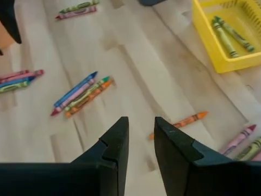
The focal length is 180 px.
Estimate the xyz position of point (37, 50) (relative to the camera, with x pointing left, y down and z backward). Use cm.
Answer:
(19.1, -9.7, -35.9)

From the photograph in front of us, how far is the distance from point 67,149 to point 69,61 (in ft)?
0.544

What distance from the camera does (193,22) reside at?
330mm

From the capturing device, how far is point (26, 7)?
0.428 m

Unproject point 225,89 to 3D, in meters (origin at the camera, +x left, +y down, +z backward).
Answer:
(-0.145, -0.012, -0.271)

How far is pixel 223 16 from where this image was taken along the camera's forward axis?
12.80 inches

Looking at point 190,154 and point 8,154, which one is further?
point 8,154

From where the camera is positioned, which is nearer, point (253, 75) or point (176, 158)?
point (176, 158)

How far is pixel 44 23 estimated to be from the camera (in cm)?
39.2

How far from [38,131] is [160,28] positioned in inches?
11.18

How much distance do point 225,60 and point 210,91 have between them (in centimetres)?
5.8

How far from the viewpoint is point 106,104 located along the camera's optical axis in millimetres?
288

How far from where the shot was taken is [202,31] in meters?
0.296

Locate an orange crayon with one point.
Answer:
[177,125]

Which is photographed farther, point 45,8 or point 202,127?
point 45,8

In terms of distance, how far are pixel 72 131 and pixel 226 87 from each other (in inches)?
9.78

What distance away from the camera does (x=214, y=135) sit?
0.805ft

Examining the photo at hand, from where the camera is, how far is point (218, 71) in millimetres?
275
